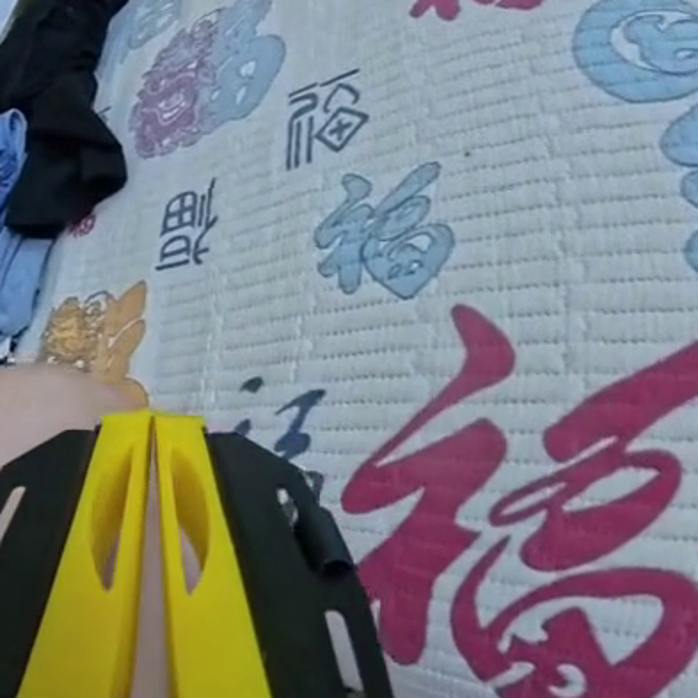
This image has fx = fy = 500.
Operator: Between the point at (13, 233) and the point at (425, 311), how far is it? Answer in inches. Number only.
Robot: 17.2
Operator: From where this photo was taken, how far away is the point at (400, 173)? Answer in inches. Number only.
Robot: 11.2
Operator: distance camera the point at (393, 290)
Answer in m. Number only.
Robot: 0.268
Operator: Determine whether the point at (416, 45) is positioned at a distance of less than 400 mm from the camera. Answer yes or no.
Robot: yes
